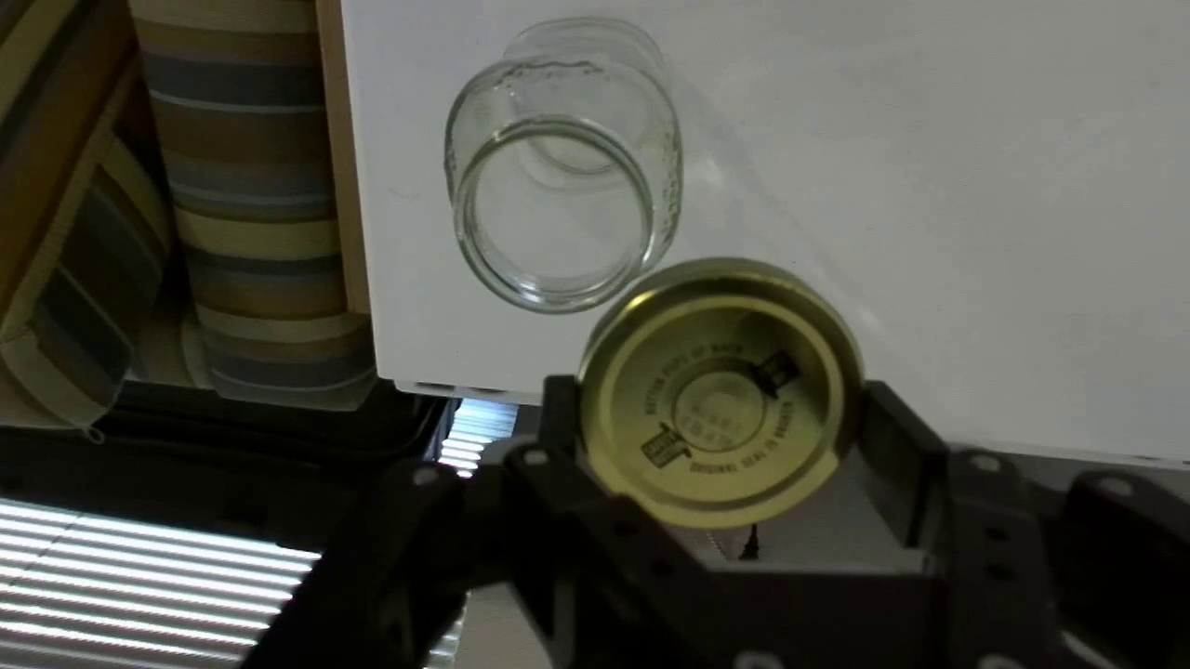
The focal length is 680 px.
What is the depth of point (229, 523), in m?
0.806
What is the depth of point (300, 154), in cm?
41.8
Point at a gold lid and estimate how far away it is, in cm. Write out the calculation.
Pixel: (720, 474)
Opposite edges: (585, 376), (850, 418)
Size in pixels = √((850 − 585)² + (418 − 376)²) = 268 px
True size ≈ 6.2 cm
Distance from the camera = focal length × true size ÷ size in pixels = 680 × 6.2 ÷ 268 = 15.7 cm
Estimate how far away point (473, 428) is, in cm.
102.6
